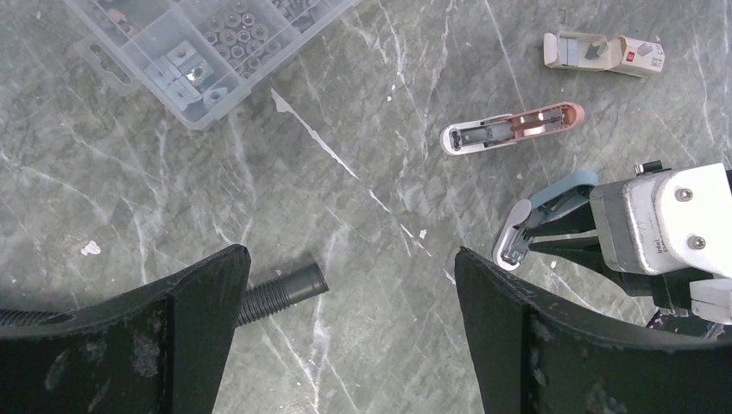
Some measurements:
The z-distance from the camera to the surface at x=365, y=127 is 31.9 centimeters.
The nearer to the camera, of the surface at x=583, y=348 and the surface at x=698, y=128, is the surface at x=583, y=348.
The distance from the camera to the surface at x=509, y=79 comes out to 35.0 centimeters.
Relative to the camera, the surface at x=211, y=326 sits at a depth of 11.4 centimeters.
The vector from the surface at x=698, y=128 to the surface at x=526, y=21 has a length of 23.8 centimeters.
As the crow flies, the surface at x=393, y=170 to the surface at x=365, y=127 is 4.4 centimeters.
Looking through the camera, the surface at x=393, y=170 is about 32.5 centimeters away.
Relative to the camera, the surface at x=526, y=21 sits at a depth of 35.4 centimeters.
